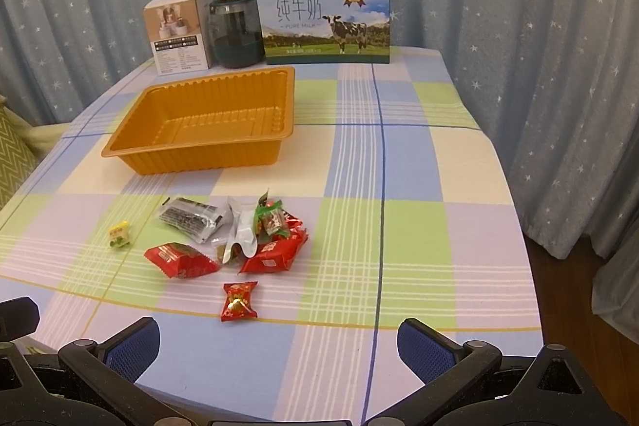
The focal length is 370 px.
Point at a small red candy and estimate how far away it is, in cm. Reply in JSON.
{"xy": [239, 301], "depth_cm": 32.7}
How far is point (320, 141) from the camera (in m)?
0.519
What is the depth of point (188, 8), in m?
0.674
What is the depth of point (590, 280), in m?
1.026
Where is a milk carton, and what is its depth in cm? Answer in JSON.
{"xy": [324, 21], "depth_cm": 65.7}
